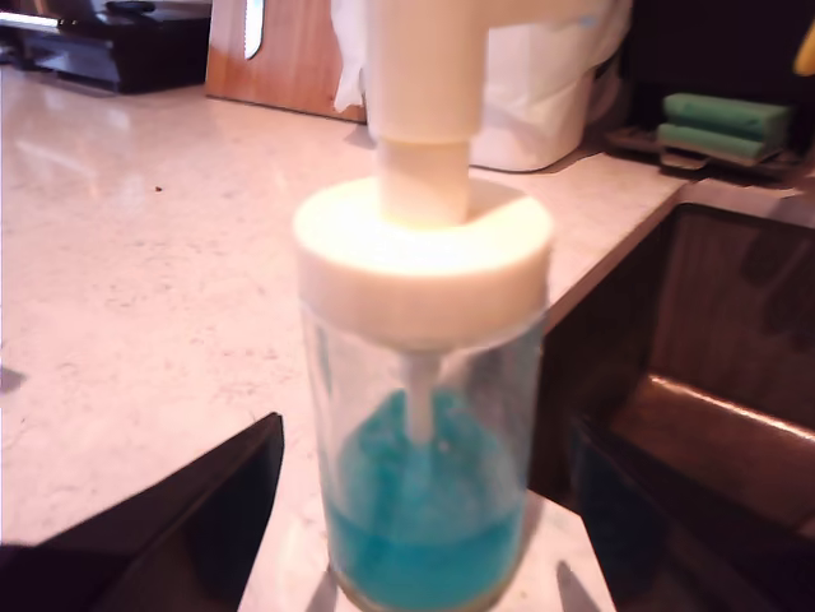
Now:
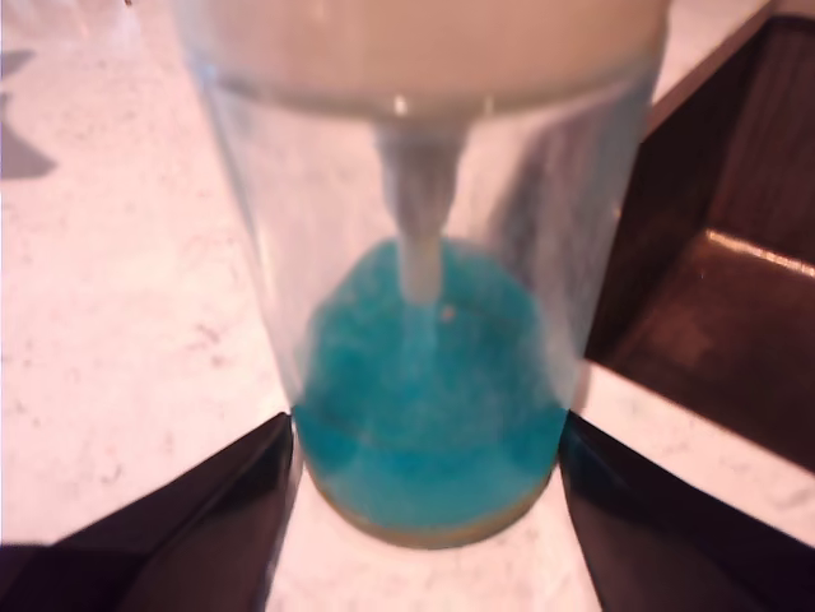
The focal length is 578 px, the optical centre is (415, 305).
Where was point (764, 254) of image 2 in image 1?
[702, 397]
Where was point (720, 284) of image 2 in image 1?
[665, 424]
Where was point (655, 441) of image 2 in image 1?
[569, 546]
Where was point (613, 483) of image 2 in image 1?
on the gripper
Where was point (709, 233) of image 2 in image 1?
[653, 379]
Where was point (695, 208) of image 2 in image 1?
[636, 356]
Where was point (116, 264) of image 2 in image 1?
[152, 412]
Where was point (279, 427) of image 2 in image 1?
on the gripper
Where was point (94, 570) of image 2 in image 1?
on the gripper
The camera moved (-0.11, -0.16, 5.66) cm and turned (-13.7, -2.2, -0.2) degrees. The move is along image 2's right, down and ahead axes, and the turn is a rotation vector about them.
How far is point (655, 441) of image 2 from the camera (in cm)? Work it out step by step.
Match in image 1: (569, 546)
Lens distortion: small
Without the rotation = (569, 546) rotated by (13.7, 2.2, 0.2) degrees = (581, 398)
Disparity in x = 581 - 655 = -74 px
Pixels from centre = 581 - 415 = 166 px
Depth = (focal length * move right - pixels from centre * move ahead) / disparity = (578 * (-0.11) - 166 * 5.66) / (-74) = (-63.58 - 939.56) / (-74) = -1003.14 / (-74) = 13.6 cm
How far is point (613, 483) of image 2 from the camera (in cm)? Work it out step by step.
Match in image 1: it moves with the camera, so can't triangulate
Estimated depth ~ 10.2 cm
